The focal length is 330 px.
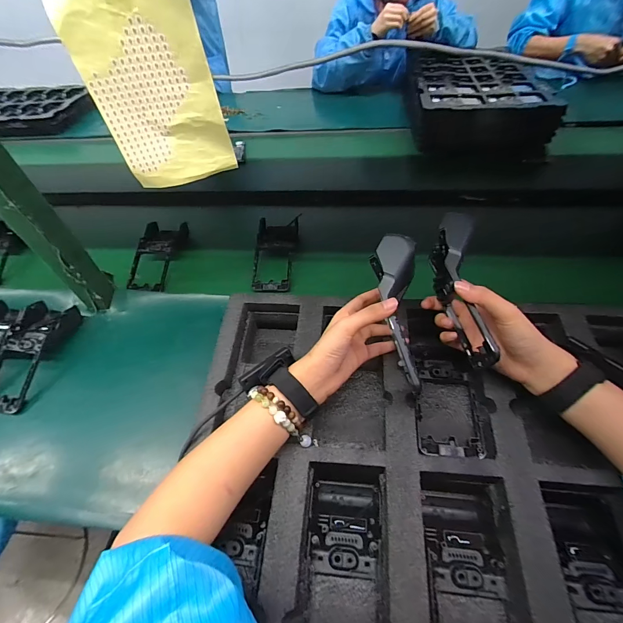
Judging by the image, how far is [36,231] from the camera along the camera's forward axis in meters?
0.456

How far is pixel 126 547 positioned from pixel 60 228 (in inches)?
17.43

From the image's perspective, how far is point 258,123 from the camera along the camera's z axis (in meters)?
1.077

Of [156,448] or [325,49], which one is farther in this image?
[325,49]

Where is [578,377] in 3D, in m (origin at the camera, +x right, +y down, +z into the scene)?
(0.275, 0.068, 0.345)

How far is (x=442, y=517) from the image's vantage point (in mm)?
380

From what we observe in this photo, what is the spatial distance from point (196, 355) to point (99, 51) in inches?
15.41

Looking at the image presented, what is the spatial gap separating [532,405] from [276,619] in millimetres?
334

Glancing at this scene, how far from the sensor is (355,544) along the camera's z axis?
0.340m

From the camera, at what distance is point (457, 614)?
0.306m

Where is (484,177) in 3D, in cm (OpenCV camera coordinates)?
(45.4, -35.3, 88.1)

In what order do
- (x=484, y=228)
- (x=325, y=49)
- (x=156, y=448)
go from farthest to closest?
(x=325, y=49)
(x=484, y=228)
(x=156, y=448)

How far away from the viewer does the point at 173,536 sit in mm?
277

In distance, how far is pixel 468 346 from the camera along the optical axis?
41.0cm

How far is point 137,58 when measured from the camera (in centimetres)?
32.4

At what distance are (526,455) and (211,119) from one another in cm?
50.1

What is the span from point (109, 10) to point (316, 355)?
1.209 ft

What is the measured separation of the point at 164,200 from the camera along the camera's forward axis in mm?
922

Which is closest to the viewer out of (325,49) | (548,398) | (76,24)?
(76,24)

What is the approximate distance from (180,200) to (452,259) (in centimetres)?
79.9

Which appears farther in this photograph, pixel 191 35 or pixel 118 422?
pixel 118 422

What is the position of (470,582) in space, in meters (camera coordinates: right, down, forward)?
(0.147, 0.250, 0.310)
